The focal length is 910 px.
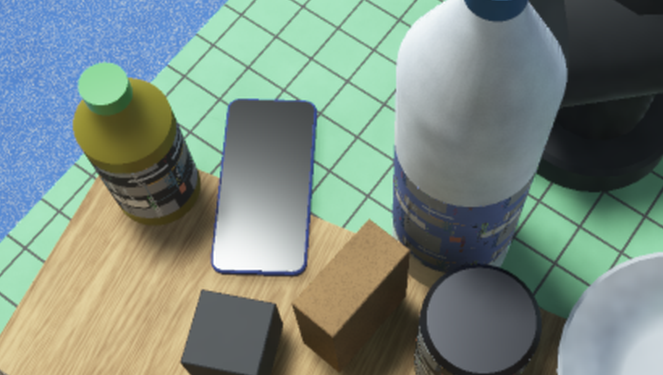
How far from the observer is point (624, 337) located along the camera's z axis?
63.7cm

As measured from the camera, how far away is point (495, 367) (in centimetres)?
52.7

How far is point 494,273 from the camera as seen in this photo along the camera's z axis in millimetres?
552

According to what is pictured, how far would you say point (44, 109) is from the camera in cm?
174.6

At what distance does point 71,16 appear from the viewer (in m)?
1.830

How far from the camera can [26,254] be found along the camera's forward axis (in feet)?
2.275

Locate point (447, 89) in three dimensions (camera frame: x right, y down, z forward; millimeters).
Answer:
(56, -47, 441)

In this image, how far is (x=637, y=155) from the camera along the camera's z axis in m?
0.664

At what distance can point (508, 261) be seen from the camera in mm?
671

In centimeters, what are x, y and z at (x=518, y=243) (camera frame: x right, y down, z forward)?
(14.0, 4.2, 67.7)

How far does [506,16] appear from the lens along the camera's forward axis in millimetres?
405
